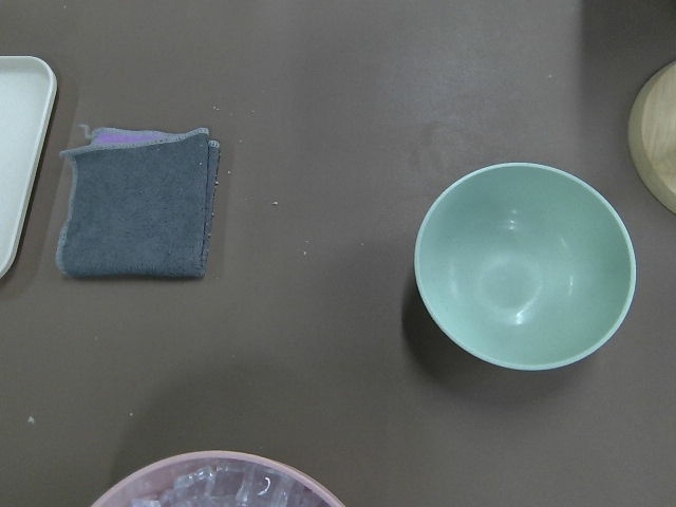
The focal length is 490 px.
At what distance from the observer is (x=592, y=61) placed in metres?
0.40

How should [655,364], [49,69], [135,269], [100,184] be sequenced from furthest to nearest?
[49,69] → [100,184] → [135,269] → [655,364]

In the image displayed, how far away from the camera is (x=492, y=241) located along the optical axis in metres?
0.36

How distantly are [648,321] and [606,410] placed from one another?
0.228ft

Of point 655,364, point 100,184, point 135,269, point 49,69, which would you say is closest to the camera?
point 655,364

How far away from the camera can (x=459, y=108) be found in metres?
0.40

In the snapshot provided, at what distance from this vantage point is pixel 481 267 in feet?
1.19

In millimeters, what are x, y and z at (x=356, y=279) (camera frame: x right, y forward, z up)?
(13, 376, -21)

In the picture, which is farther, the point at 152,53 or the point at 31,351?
the point at 152,53

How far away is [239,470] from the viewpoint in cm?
27.5

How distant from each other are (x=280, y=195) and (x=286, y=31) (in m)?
0.16

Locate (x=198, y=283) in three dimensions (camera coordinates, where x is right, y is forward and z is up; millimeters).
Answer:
(-113, 392, -25)

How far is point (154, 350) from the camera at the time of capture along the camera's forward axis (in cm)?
38.3

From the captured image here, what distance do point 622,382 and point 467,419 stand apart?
109 millimetres

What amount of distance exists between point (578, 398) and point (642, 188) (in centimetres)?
16.5

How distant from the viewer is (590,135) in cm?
38.2

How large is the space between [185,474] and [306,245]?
182mm

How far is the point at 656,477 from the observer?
319 mm

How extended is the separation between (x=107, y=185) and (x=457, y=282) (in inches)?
11.78

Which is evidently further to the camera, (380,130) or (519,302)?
(380,130)

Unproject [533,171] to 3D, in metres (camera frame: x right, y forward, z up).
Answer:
(0.130, 0.327, 0.054)

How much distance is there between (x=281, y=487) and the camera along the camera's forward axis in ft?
0.91

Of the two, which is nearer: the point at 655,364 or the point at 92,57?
the point at 655,364
